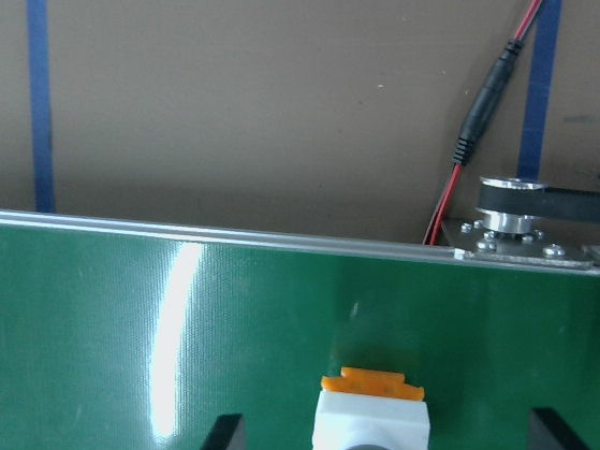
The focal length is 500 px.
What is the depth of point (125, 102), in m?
0.246
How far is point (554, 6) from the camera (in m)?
0.223
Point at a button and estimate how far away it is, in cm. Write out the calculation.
Position in the image: (370, 438)
Edges: (314, 429), (428, 441)
Size in pixels = √((428 - 314)² + (441 - 429)²) = 115 px
Physical size ≈ 4.0 cm
Depth = focal length × physical size / size in pixels = 500 × 4.0 / 115 = 17.4 cm
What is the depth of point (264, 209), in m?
0.251
